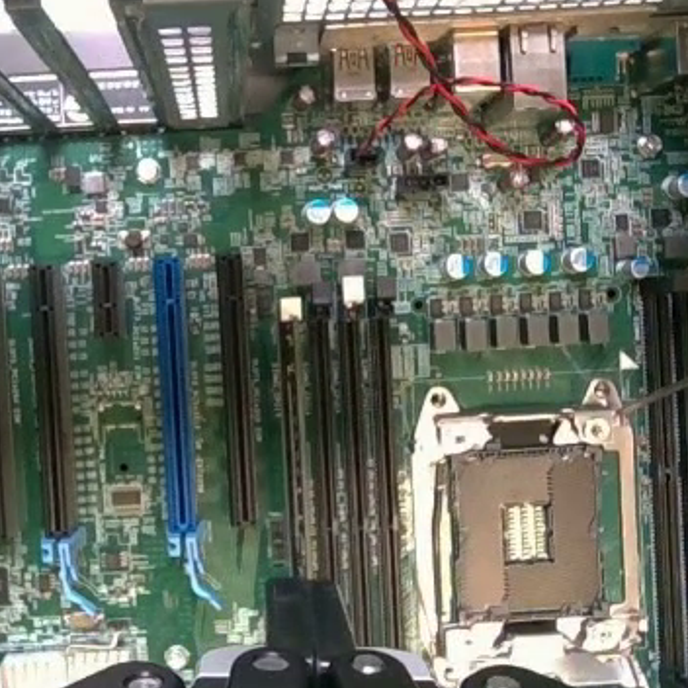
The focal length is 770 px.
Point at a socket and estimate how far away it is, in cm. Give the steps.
Pixel: (524, 526)
Endpoints: (523, 450), (523, 620)
Apparent size = 620 - 450 = 170 px
True size ≈ 5.8 cm
Depth = focal length · true size / apparent size = 770 · 5.8 / 170 = 26.3 cm
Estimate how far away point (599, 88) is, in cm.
26.0
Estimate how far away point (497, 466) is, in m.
0.259
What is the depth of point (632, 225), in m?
0.260
